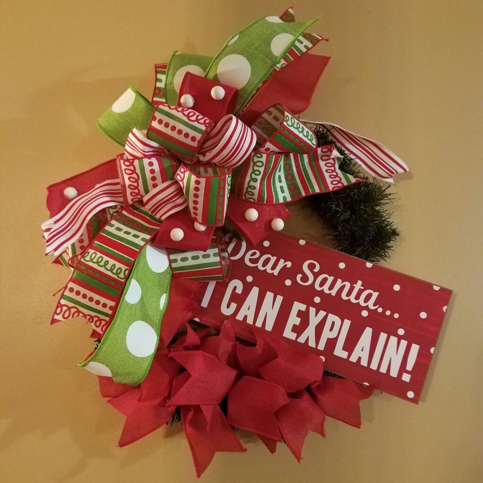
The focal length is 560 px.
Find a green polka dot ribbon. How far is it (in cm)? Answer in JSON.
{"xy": [135, 321], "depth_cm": 72.0}
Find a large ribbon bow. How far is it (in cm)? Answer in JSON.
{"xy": [193, 183], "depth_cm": 70.2}
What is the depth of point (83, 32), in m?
0.88
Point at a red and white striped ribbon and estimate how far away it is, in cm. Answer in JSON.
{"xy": [366, 152], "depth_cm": 81.5}
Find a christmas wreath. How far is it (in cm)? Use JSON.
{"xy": [194, 235], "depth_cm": 74.5}
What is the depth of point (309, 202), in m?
0.83
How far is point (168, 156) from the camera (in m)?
0.75
